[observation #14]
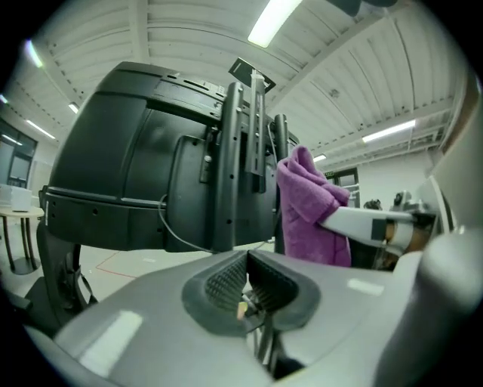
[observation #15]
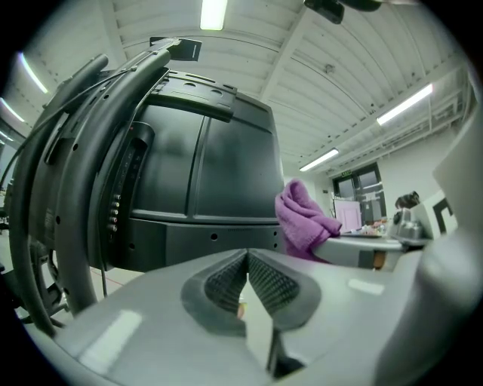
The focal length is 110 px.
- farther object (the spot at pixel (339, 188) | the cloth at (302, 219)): The spot at pixel (339, 188).
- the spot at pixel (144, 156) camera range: 7.8in.
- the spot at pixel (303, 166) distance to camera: 105.6in.
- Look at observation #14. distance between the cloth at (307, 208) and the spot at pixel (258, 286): 3.7in.
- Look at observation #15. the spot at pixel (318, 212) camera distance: 5.0in.
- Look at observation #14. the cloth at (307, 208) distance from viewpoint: 4.5in.
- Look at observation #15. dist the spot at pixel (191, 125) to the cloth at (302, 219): 13.0in.
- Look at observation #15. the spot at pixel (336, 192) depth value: 136.5in.
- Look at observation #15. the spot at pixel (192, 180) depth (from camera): 9.2in.
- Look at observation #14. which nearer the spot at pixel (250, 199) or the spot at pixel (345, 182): The spot at pixel (250, 199).
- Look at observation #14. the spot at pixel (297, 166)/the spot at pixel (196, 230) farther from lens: The spot at pixel (196, 230).
